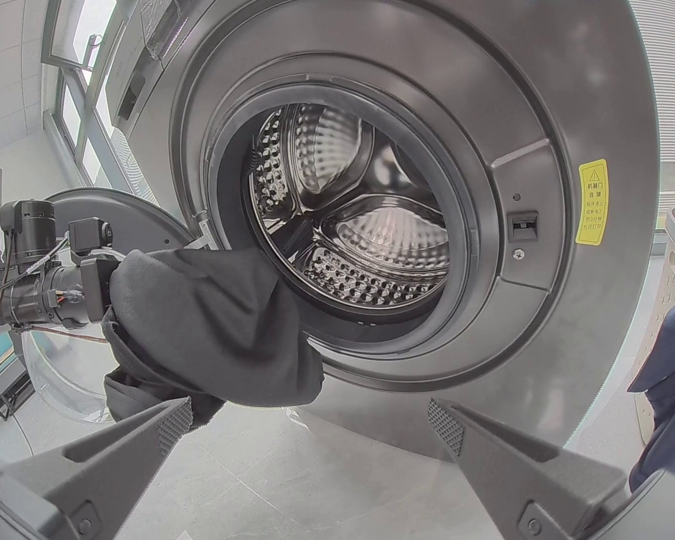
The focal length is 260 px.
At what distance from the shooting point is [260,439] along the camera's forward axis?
0.561 m

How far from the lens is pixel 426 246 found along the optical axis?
52.7 cm

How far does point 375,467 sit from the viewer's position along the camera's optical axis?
0.437 metres

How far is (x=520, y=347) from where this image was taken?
0.201 meters

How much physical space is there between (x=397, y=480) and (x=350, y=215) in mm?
559

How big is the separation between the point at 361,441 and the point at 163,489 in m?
0.558

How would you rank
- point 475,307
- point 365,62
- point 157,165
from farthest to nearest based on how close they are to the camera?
1. point 157,165
2. point 475,307
3. point 365,62

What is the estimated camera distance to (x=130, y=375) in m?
0.130

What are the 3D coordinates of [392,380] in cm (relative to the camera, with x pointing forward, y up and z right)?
(32.6, -14.8, 7.6)

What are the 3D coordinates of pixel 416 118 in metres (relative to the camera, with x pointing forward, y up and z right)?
(0.152, 0.099, 0.054)

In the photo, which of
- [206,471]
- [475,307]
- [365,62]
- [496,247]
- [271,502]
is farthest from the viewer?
[206,471]

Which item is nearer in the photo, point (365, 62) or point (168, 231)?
point (365, 62)

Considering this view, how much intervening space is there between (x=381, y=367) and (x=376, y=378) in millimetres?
30

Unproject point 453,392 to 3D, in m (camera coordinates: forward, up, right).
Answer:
(0.277, -0.144, 0.141)

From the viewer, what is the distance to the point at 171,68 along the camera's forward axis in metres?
0.194

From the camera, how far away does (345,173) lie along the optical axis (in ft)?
1.662

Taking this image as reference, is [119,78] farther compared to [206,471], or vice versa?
[206,471]

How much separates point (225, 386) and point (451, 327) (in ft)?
0.666

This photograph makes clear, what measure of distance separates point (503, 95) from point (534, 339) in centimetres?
18.7

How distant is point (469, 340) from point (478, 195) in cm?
14.0

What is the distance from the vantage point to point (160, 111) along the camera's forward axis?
0.788 ft

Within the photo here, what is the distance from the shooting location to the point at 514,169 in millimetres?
142
